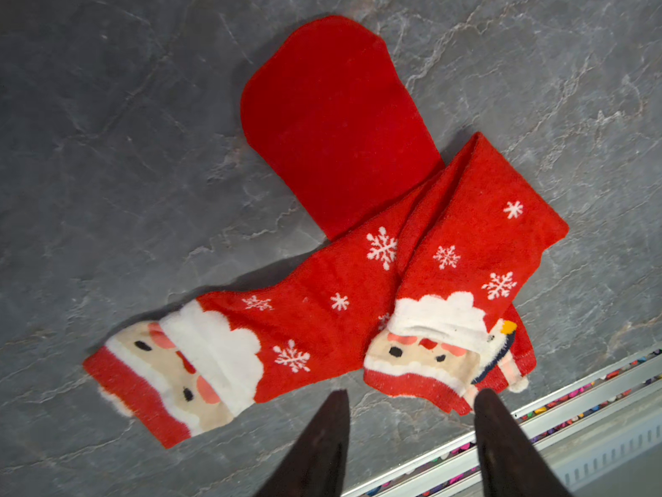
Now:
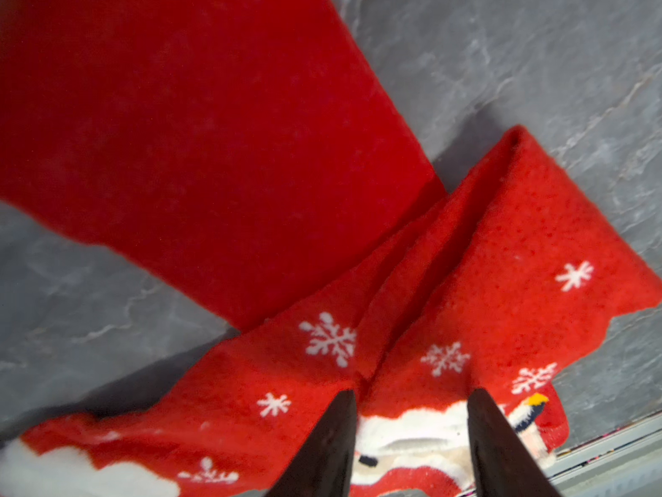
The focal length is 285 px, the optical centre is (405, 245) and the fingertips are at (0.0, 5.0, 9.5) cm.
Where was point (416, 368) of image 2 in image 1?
[430, 262]
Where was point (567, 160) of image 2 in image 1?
[510, 157]
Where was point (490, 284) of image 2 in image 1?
[468, 208]
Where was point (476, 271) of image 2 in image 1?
[461, 198]
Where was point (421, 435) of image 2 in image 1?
[431, 326]
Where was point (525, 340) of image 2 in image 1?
[492, 252]
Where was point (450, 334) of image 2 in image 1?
[449, 239]
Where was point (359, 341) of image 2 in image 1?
[398, 248]
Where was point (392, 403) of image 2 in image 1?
[416, 286]
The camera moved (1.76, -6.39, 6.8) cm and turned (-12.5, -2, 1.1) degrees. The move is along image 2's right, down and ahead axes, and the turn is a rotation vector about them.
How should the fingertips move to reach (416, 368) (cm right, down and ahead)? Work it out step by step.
Match in image 1: (430, 262)
Lens distortion: small
With the camera's turn undone = (430, 262) rotated by (12.5, 2, -1.1) degrees = (440, 199)
Shift in y = 199 − 368 = -169 px
Pixels from centre = 199 − 245 = -46 px
Depth = (focal length × move down − pixels from centre × move ahead) / shift = (285 × (-6.39) − (-46) × 6.8) / (-169) = (-1821.15 − (-312.8)) / (-169) = -1508.35 / (-169) = 8.9 cm
Right of the camera ≈ 0.3 cm
Down from the camera ≈ 3.6 cm
Offset = (right, down, depth) − fingertips = (0.3, 3.6, 8.9) − (0.0, 5.0, 9.5) = (0.3, -1.4, -0.6) cm
Between the fingers? maybe
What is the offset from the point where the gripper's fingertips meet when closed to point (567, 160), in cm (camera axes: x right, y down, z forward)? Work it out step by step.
Match in image 1: (510, 157)
Lens distortion: small, but non-square pixels can throw off triangulation
Depth by eye ≈ 9.2 cm
Right of the camera = (x − centre x) × depth / focal length = (567 − 405) × 9.2 / 285 = 5.2 cm
Down from the camera = (y − centre y) × depth / focal length = (160 − 245) × 9.2 / 285 = -2.7 cm
Offset = (right, down, depth) − fingertips = (5.2, -2.7, 9.2) − (0.0, 5.0, 9.5) = (5.2, -7.7, -0.3) cm
Between the fingers? no
